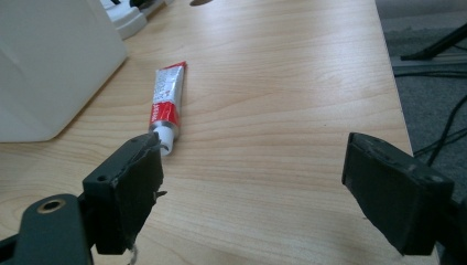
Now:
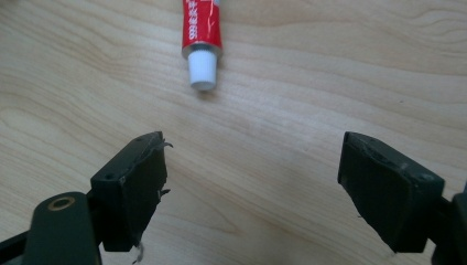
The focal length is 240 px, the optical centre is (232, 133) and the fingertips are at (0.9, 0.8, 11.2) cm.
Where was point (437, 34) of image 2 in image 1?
[334, 83]
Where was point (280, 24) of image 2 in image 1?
[221, 108]
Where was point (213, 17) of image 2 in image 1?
[169, 108]
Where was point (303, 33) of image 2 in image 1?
[238, 108]
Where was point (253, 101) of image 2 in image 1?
[205, 155]
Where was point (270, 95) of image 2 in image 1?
[218, 148]
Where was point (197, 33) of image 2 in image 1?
[157, 117]
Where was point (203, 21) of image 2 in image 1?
[162, 111]
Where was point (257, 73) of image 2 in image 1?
[207, 138]
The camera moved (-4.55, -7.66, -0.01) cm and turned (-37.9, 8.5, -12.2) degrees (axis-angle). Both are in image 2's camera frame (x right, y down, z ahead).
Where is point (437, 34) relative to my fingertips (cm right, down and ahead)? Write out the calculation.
Same point in image 1: (334, 83)
Lens distortion: small
Without the rotation = (334, 83) rotated by (37.9, -8.5, 12.2) degrees = (359, -99)
Parallax in y = -99 - 34 = -133 px
Pixels from centre = -99 - 133 = -232 px
Depth = (focal length × move down - pixels from centre × move ahead) / parallax = (240 × (-7.66) - (-232) × (-0.01)) / (-133) = (-1838.4 - 2.32) / (-133) = -1840.72 / (-133) = 13.8 cm
Right of the camera = (x - centre x) × depth / focal length = (437 - 232) × 13.8 / 240 = 11.8 cm
Down from the camera = (y - centre y) × depth / focal length = (34 - 133) × 13.8 / 240 = -5.7 cm
Offset = (right, down, depth) - fingertips = (11.8, -5.7, 13.8) - (0.9, 0.8, 11.2) = (10.9, -6.5, 2.6) cm
Is that point where the fingertips would close? no
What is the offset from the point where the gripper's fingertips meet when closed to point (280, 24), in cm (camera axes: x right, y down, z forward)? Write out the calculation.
Same point in image 1: (221, 108)
Lens distortion: small
Without the rotation = (221, 108) rotated by (37.9, -8.5, 12.2) degrees = (202, -107)
Parallax in y = -107 - 24 = -131 px
Pixels from centre = -107 - 133 = -240 px
Depth = (focal length × move down - pixels from centre × move ahead) / parallax = (240 × (-7.66) - (-240) × (-0.01)) / (-131) = (-1838.4 - 2.4) / (-131) = -1840.8 / (-131) = 14.1 cm
Right of the camera = (x - centre x) × depth / focal length = (280 - 232) × 14.1 / 240 = 2.8 cm
Down from the camera = (y - centre y) × depth / focal length = (24 - 133) × 14.1 / 240 = -6.4 cm
Offset = (right, down, depth) - fingertips = (2.8, -6.4, 14.1) - (0.9, 0.8, 11.2) = (1.9, -7.2, 2.9) cm
Is that point where the fingertips would close? no
